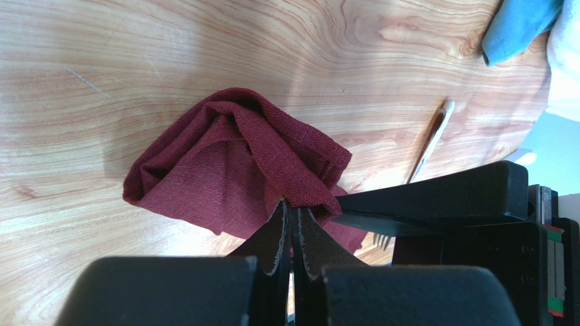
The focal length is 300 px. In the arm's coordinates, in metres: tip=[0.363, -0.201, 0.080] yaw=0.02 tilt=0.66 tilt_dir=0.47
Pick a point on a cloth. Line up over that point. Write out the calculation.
Cloth: at (238, 156)
Where the gripper would land: (252, 162)
Gap right in the image ≈ -0.008 m
Gap up in the image ≈ 0.006 m
Image right, in the arm's axes = (cos(yaw), sin(yaw)) = (cos(0.02), sin(0.02)) = (1.000, 0.020)
Image up, in the arm's axes = (-sin(yaw), cos(yaw)) = (-0.020, 1.000)
Move = gap right × image right + gap up × image up = -0.008 × (1.000, 0.020) + 0.006 × (-0.020, 1.000) = (-0.008, 0.006) m
New position = tip + move = (0.363, -0.201) + (-0.008, 0.006) = (0.355, -0.195) m
Distance to move = √((-0.008)² + 0.006²) = 0.010 m
Lined up already (within 0.02 m)? 0.010 < 0.02, so yes
